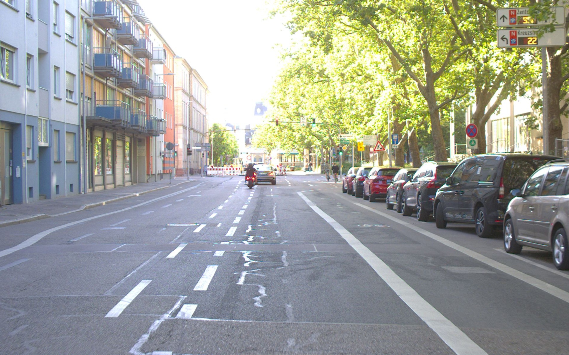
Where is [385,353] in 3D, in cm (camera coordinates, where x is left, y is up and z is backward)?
(-80, -140, -796)

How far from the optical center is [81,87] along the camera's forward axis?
159 feet

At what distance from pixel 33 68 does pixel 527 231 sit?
2556 cm

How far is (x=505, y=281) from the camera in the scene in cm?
1305

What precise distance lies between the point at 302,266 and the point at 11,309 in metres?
5.08

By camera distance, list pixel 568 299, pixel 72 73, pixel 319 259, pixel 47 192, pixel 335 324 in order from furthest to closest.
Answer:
pixel 72 73 → pixel 47 192 → pixel 319 259 → pixel 568 299 → pixel 335 324

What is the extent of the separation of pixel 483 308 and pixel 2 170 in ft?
87.0

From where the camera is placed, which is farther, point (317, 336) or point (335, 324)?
point (335, 324)

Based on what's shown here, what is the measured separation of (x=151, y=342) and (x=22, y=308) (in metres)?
2.56

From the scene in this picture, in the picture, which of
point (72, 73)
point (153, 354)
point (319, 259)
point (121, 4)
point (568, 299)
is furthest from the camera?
point (121, 4)

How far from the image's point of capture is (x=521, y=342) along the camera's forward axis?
868 cm

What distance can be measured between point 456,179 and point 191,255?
9.76 meters

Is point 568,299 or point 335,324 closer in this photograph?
point 335,324

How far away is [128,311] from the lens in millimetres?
10110

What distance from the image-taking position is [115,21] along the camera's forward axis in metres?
55.5

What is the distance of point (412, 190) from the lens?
1204 inches

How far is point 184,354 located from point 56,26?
37.0 meters

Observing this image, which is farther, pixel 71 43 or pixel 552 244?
pixel 71 43

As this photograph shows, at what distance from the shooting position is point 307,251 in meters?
16.8

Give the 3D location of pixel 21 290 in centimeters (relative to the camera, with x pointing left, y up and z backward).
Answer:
(303, -135, -1181)

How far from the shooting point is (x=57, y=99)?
42.8 meters

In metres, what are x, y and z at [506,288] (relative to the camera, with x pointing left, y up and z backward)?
(-2.71, -1.38, -12.31)

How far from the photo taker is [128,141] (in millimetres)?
63851
